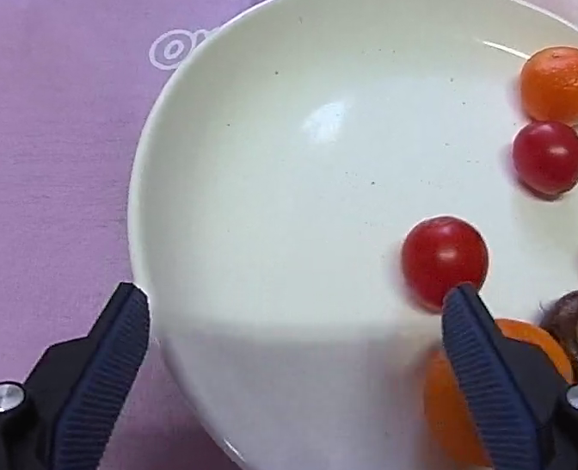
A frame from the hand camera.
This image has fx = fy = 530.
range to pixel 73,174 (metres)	0.206
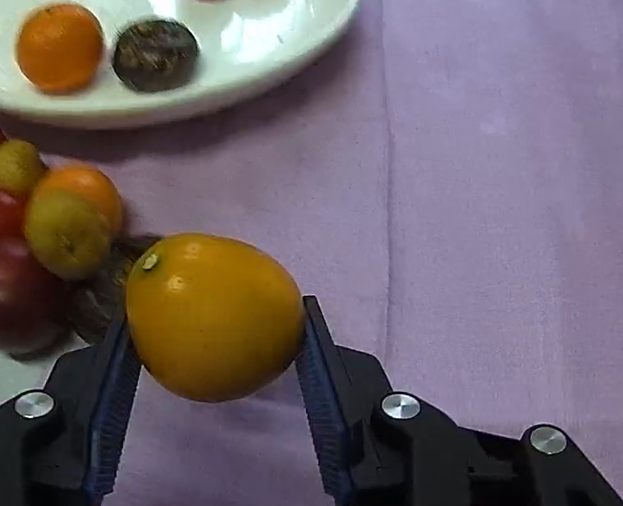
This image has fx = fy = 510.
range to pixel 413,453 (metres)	0.073
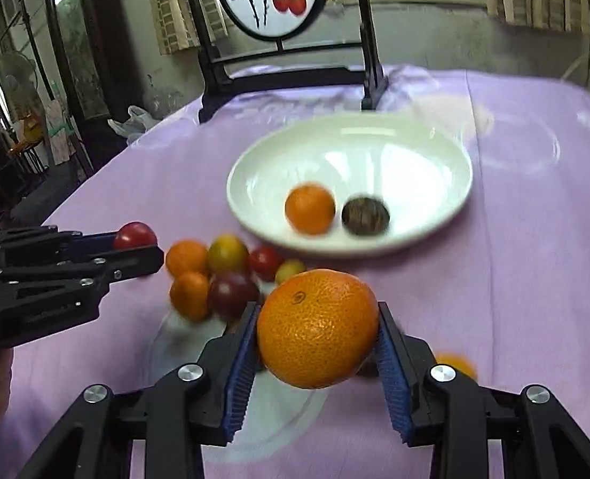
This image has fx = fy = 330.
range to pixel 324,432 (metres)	0.174
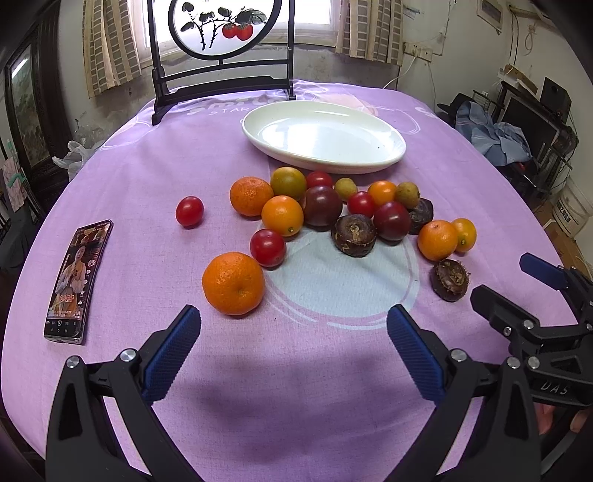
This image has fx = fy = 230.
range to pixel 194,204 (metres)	0.208
